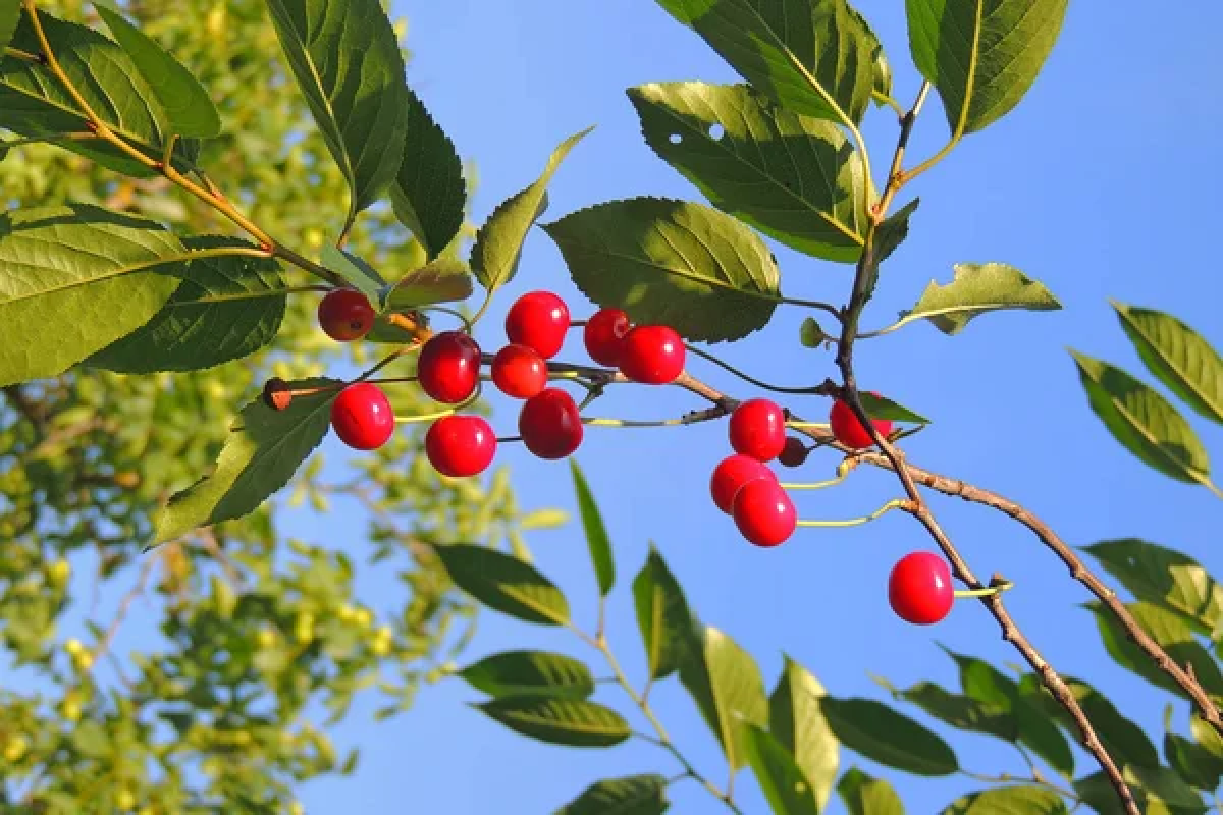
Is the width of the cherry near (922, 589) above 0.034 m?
no
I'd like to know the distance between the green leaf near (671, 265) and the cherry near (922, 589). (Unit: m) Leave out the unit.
0.104
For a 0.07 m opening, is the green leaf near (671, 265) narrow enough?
yes
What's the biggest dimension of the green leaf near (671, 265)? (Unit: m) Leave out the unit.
0.058
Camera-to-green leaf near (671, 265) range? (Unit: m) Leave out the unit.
0.469
